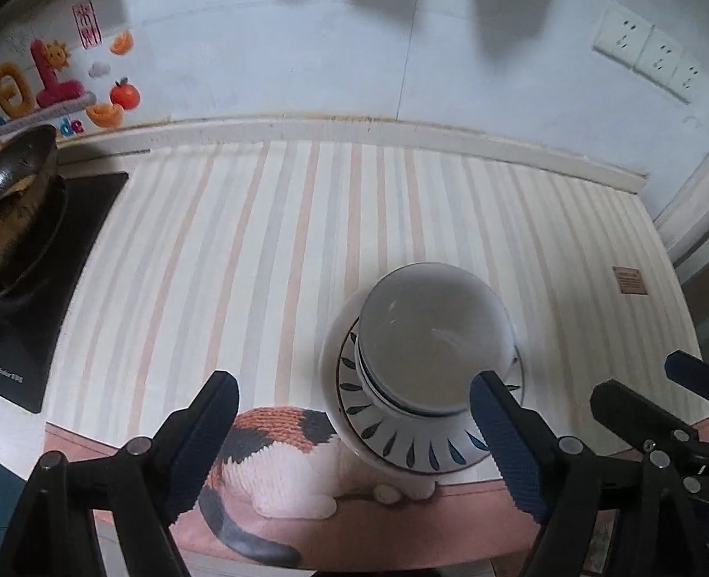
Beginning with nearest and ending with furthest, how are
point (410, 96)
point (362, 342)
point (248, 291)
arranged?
1. point (362, 342)
2. point (248, 291)
3. point (410, 96)

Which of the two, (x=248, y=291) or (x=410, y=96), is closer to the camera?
(x=248, y=291)

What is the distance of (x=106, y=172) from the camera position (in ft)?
1.55

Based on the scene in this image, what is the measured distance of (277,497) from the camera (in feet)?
0.91

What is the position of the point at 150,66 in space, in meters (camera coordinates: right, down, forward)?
(-0.323, -0.348, 0.389)

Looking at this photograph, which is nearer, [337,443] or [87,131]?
[337,443]

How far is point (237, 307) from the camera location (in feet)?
1.22

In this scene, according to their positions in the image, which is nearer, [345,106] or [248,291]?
[248,291]

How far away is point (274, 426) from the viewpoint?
12.31 inches

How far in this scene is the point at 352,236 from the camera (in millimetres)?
426

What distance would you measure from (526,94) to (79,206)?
2.455 ft

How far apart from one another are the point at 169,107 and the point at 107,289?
1.063 ft

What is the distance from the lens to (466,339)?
0.806 feet

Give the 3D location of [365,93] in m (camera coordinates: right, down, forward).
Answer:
(0.017, -0.292, 0.459)

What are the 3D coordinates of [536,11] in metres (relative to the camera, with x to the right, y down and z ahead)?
(0.244, -0.365, 0.297)

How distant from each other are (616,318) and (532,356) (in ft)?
0.57

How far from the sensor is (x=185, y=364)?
0.34 meters

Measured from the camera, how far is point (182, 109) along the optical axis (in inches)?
18.62

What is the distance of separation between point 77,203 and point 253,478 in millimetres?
517

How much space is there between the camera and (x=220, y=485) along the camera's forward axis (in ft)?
0.91

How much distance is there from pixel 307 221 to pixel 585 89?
488 millimetres

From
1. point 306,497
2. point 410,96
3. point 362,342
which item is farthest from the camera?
point 410,96

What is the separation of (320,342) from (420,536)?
22.9cm
